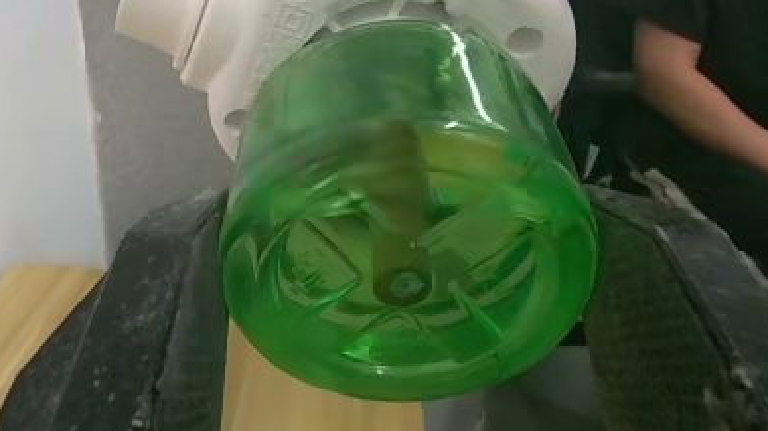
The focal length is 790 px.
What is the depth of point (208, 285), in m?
0.085
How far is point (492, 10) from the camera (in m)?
0.112
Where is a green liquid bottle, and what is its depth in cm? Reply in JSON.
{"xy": [409, 236], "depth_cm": 8.7}
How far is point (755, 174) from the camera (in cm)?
96.3
